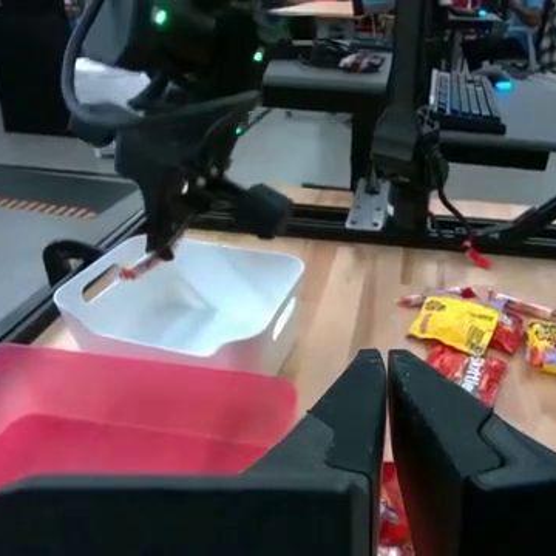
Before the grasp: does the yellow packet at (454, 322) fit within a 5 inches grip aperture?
yes

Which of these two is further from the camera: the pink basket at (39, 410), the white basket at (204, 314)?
the white basket

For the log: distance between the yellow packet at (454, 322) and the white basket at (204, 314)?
approximately 10.4 inches

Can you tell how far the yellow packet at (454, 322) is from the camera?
approximately 20.5 inches

